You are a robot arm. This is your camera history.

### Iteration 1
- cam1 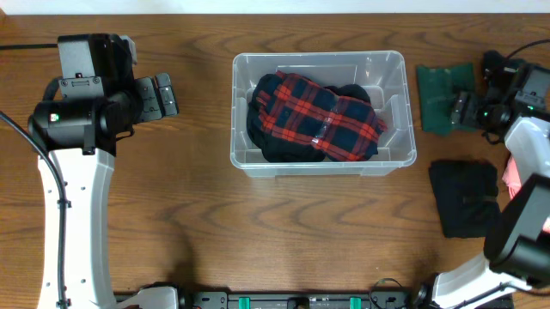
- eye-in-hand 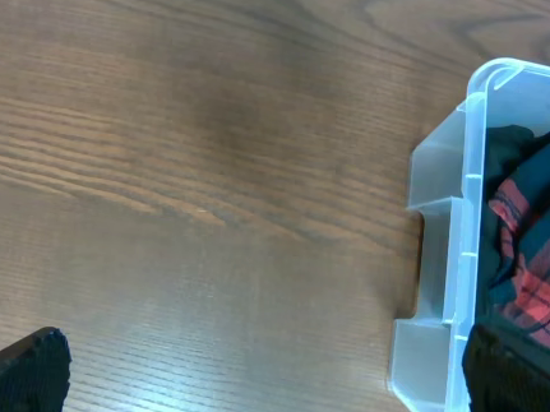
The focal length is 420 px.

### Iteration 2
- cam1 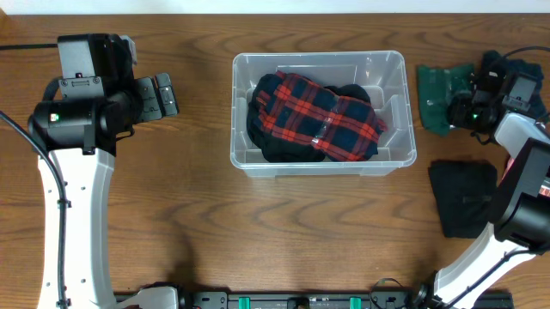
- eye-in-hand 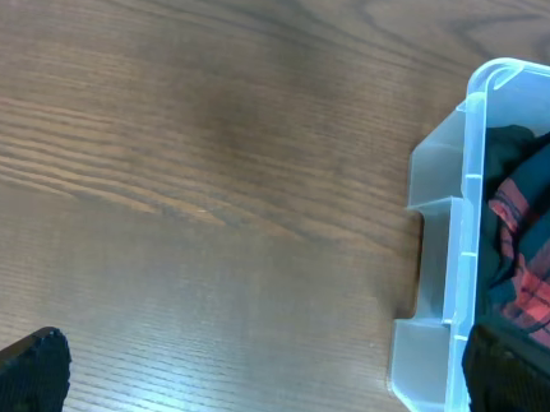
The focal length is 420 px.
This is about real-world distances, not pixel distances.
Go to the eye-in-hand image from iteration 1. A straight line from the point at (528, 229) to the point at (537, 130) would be 8.3cm long.
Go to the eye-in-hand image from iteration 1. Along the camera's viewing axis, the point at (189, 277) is 36.3cm out.
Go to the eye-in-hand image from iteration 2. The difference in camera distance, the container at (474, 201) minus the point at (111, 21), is -12.4cm.
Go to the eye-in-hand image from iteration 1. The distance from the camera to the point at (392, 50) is 42.5cm.
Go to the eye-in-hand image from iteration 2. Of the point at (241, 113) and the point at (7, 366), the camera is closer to the point at (7, 366).
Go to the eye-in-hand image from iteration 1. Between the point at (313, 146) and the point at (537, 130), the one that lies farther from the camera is the point at (313, 146).
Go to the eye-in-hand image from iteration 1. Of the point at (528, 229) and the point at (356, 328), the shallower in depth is the point at (528, 229).
